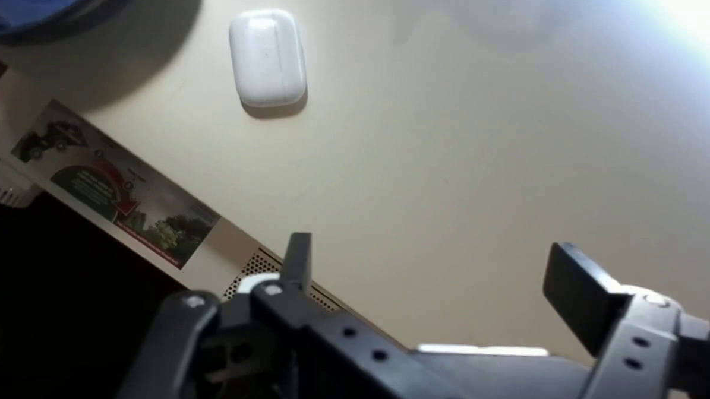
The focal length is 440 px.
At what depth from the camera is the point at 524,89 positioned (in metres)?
0.370

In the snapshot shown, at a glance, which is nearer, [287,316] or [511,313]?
[287,316]

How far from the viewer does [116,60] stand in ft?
1.098

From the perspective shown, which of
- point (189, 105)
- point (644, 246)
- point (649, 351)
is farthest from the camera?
point (644, 246)

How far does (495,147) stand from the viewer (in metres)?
0.371

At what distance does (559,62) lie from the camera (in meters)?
0.372

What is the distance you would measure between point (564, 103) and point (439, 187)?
131 millimetres

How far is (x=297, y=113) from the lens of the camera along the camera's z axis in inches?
13.86

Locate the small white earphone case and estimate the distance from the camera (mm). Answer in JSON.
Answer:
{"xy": [268, 59], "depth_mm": 332}

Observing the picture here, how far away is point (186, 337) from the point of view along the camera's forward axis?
0.093 meters

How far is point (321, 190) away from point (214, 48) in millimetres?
139

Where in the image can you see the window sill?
(391, 165)

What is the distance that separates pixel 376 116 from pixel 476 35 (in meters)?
0.108

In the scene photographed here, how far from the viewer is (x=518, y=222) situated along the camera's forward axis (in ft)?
1.238

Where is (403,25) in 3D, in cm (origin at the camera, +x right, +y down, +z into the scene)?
(3.9, -14.2, 35.6)

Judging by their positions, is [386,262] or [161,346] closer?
[161,346]

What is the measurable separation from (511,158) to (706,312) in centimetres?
23.9

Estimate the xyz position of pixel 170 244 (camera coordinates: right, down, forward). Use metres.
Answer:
(-0.190, 0.047, 0.449)

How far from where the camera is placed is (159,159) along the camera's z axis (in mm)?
344
